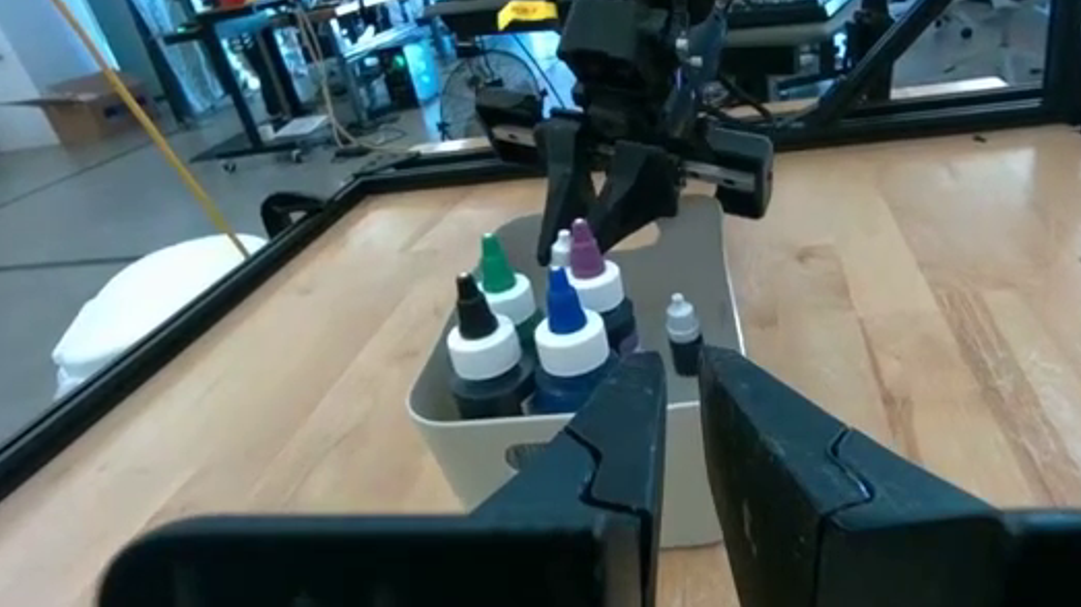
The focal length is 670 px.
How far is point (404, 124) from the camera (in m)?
4.064
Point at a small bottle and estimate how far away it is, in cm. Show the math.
Location: (490, 364)
Edges: (447, 348), (517, 342)
Apparent size = √((517 − 447)² + (348 − 342)²) = 70 px
Actual size ≈ 2.7 cm
Distance from the camera = focal length × actual size / apparent size = 670 × 2.7 / 70 = 25.8 cm
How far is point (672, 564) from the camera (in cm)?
27.2
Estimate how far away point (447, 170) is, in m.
0.755
